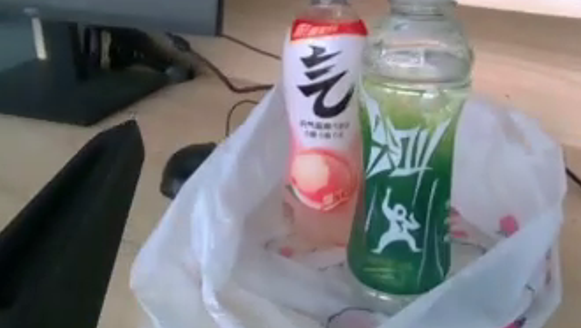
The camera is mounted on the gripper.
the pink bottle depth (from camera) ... 39 cm
